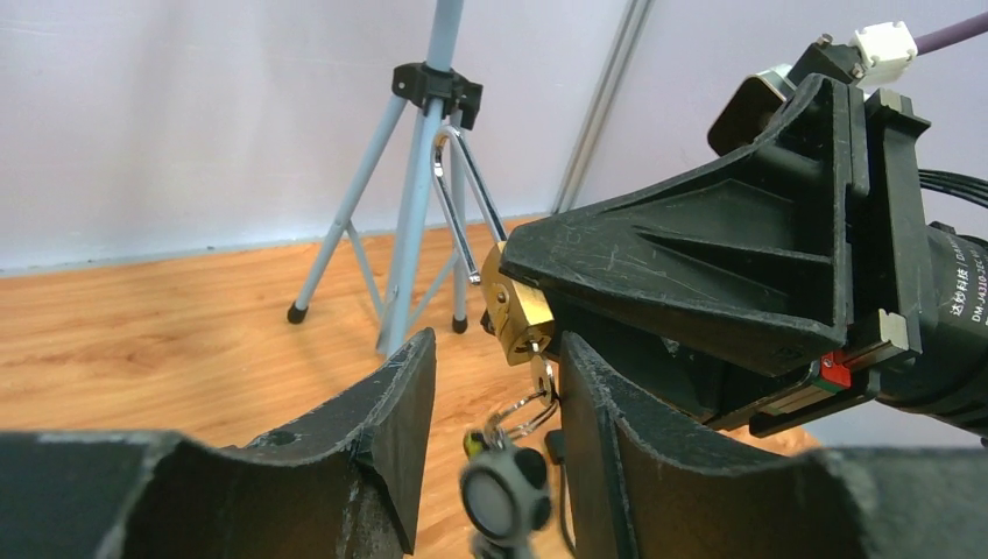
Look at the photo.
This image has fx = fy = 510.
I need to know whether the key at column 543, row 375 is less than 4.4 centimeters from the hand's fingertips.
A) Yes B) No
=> A) Yes
